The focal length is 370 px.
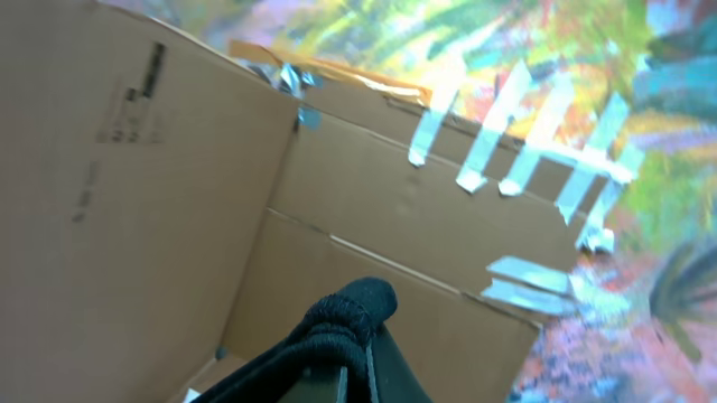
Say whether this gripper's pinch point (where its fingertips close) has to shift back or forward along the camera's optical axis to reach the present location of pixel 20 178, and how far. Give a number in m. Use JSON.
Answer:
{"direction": "forward", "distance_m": 0.227}

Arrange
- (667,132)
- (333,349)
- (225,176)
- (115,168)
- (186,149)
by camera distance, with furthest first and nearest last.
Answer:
(667,132) → (225,176) → (186,149) → (115,168) → (333,349)

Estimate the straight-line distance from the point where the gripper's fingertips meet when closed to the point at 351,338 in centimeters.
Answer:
1.6

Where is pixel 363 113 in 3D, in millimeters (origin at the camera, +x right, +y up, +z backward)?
(10, 235, -968)

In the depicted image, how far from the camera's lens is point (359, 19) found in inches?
37.52

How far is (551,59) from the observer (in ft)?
2.865

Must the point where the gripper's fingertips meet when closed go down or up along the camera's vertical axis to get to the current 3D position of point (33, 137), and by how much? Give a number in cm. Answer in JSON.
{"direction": "up", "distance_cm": 9.1}

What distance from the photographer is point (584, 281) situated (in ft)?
2.928

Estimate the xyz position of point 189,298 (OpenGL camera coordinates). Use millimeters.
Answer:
(-364, -206, -777)

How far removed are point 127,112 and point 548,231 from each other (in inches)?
35.34

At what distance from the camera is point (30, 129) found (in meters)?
0.312

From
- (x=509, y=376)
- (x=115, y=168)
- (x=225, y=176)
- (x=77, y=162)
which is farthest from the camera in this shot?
(x=509, y=376)

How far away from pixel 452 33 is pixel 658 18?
45.8cm

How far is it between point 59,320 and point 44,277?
3.38 inches

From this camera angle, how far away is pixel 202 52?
0.488 m

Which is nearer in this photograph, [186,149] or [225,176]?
[186,149]

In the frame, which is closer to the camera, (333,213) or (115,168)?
(115,168)

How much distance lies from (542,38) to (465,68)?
0.191 metres

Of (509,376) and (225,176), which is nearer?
(225,176)

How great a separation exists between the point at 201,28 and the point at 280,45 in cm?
24.2

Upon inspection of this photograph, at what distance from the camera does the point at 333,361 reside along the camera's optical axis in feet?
0.225

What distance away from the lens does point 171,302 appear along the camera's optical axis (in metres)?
0.708

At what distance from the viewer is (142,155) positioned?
18.10 inches

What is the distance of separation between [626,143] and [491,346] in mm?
600

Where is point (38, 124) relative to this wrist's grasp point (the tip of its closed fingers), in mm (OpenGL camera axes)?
(-281, 102, -221)

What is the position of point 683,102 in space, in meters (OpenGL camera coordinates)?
(0.742, 0.228, -0.824)

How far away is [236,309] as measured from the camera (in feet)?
3.549
